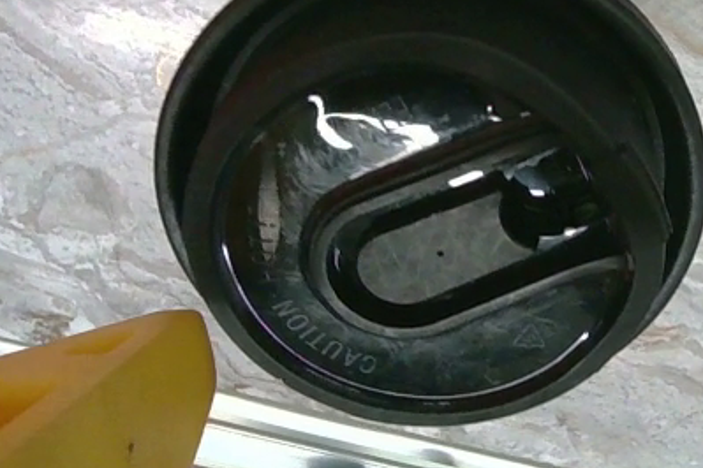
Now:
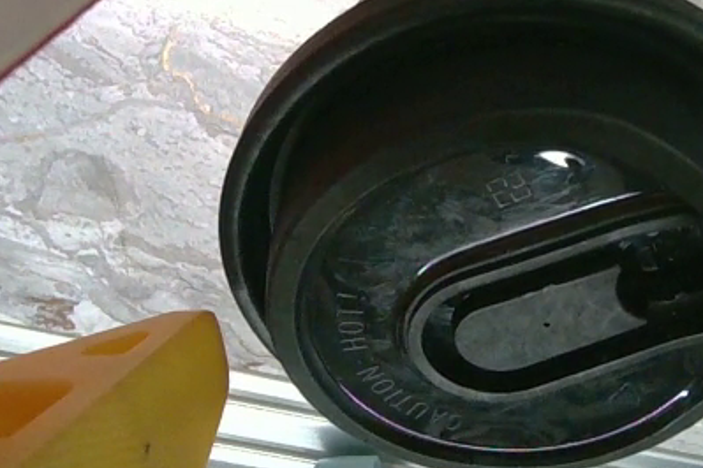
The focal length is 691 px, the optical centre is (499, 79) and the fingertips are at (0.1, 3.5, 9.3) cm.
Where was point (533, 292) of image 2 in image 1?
[424, 218]
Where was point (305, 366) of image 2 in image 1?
[224, 299]
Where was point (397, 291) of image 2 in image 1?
[301, 219]
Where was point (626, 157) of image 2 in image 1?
[492, 79]
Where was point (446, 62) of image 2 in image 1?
[343, 4]
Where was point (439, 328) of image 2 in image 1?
[342, 258]
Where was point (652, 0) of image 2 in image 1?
out of view
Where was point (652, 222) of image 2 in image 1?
[523, 144]
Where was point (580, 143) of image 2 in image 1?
[450, 66]
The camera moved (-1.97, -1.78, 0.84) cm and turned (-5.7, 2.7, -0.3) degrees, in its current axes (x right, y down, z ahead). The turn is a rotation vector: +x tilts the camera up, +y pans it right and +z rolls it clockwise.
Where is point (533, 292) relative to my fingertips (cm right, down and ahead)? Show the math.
In image 1: (424, 218)
Lens distortion: small
Corrected for the turn = (424, 218) rotated by (5.7, -2.7, 0.3) degrees = (392, 148)
Disparity in y = 148 - 292 = -144 px
Pixels from centre = 148 - 79 = 69 px
Depth = (focal length · move down - pixels from centre · move ahead) / disparity = (691 · (-1.78) - 69 · 0.84) / (-144) = (-1229.98 - 57.96) / (-144) = -1287.94 / (-144) = 8.9 cm
Right of the camera = (x - centre x) · depth / focal length = (533 - 499) · 8.9 / 691 = 0.4 cm
Down from the camera = (y - centre y) · depth / focal length = (292 - 79) · 8.9 / 691 = 2.7 cm
From the fingertips = (right, down, depth) - fingertips = (0.4, 2.7, 8.9) - (0.1, 3.5, 9.3) = (0.3, -0.8, -0.4) cm
Would closing now pinch that exact spot? yes
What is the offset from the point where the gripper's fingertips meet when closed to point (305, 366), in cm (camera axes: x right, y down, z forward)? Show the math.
In image 1: (224, 299)
Lens distortion: small
Corrected for the turn = (224, 299) rotated by (5.7, -2.7, 0.3) degrees = (192, 227)
Disparity in y = 227 - 366 = -139 px
Pixels from centre = 227 - 79 = 148 px
Depth = (focal length · move down - pixels from centre · move ahead) / disparity = (691 · (-1.78) - 148 · 0.84) / (-139) = (-1229.98 - 124.32) / (-139) = -1354.3 / (-139) = 9.7 cm
Right of the camera = (x - centre x) · depth / focal length = (305 - 499) · 9.7 / 691 = -2.7 cm
Down from the camera = (y - centre y) · depth / focal length = (366 - 79) · 9.7 / 691 = 4.0 cm
From the fingertips = (right, down, depth) - fingertips = (-2.7, 4.0, 9.7) - (0.1, 3.5, 9.3) = (-2.8, 0.5, 0.4) cm
Would closing now pinch that exact spot? maybe
